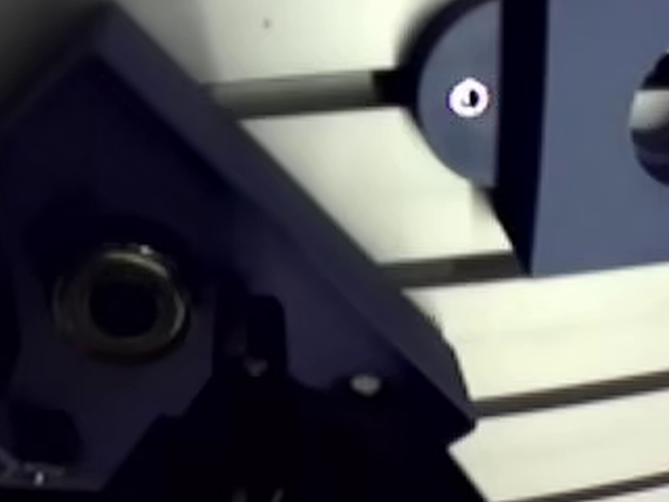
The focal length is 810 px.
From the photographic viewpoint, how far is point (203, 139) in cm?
14.7

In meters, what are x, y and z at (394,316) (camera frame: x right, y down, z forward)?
(0.013, 0.015, 0.180)

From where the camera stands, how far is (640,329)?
219mm

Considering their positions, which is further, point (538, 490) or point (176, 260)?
point (538, 490)

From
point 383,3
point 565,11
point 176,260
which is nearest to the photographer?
point 565,11

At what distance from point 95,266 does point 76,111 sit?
3.4 centimetres

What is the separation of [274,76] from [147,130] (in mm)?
30

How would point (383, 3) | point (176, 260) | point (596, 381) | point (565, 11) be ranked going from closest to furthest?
1. point (565, 11)
2. point (383, 3)
3. point (176, 260)
4. point (596, 381)

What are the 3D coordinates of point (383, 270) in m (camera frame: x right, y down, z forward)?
(0.012, 0.005, 0.200)

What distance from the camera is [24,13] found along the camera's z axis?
0.154m

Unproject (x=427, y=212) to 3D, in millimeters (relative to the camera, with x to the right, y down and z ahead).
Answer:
(22, -9, 190)

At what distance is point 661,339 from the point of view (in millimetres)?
222

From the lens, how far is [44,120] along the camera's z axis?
6.40 inches

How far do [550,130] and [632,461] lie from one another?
0.485 feet

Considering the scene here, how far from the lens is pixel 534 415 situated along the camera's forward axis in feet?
0.764

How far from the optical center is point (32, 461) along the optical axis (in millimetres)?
208

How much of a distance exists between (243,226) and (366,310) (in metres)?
0.035

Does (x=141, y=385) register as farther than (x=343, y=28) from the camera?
Yes

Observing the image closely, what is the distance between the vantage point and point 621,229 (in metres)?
0.167

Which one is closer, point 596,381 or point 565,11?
point 565,11

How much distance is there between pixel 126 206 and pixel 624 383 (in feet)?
0.516

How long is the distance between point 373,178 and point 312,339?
45 millimetres

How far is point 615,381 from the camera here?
234 mm
